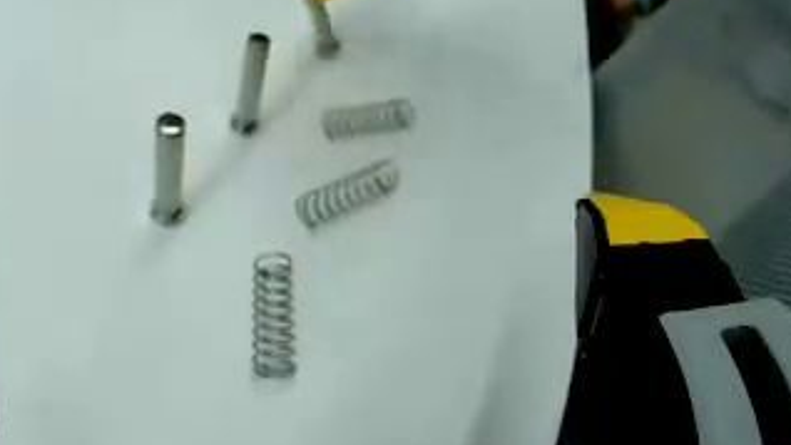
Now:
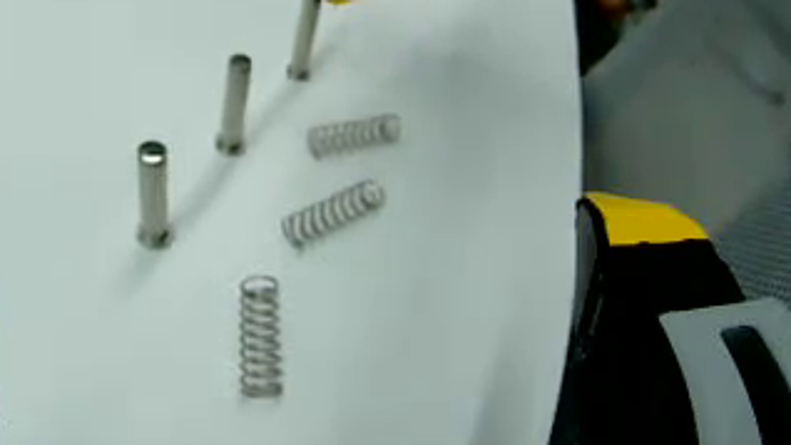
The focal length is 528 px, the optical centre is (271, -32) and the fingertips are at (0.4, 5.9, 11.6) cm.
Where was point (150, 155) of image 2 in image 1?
[168, 126]
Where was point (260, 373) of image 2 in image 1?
[273, 352]
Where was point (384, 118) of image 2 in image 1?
[398, 102]
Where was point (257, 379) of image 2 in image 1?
[269, 358]
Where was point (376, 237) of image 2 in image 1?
[390, 219]
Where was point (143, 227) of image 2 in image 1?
[157, 203]
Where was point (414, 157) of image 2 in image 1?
[427, 142]
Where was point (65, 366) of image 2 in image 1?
[76, 343]
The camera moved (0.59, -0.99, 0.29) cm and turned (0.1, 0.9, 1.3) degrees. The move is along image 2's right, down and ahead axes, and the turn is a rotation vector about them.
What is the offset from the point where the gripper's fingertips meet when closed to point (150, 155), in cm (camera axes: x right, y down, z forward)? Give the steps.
In image 1: (168, 126)
Lens distortion: too large to triangulate
Estimated depth ~ 19.0 cm
Right of the camera ~ -4.6 cm
Down from the camera ~ 7.2 cm
From the fingertips = (right, down, depth) - fingertips = (-4.6, 7.2, 19.0) - (0.4, 5.9, 11.6) = (-5.0, 1.3, 7.4) cm
Between the fingers? no
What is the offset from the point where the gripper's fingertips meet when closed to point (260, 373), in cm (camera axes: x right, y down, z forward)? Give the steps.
In image 1: (273, 352)
Lens distortion: too large to triangulate
Estimated depth ~ 16.2 cm
Right of the camera ~ -0.4 cm
Down from the camera ~ 15.9 cm
From the fingertips = (right, down, depth) - fingertips = (-0.4, 15.9, 16.2) - (0.4, 5.9, 11.6) = (-0.8, 10.0, 4.6) cm
Between the fingers? no
